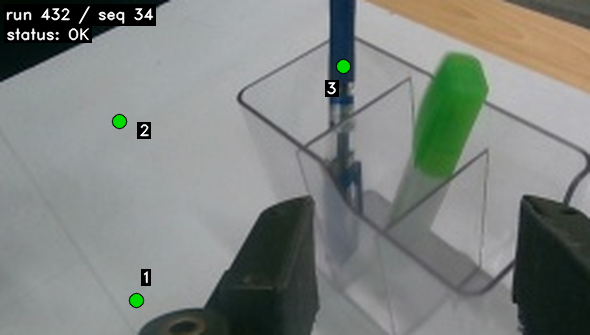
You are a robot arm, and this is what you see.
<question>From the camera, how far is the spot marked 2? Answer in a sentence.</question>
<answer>Seen from the camera, the spot marked 2 lies at a depth of 41.1 cm.</answer>
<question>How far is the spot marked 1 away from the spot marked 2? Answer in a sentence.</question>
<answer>A straight line from the spot marked 1 to the spot marked 2 would be 16.8 cm long.</answer>
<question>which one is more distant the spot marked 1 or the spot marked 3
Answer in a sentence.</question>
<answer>For the spot marked 1 versus the spot marked 3, the deeper object is the spot marked 1.</answer>
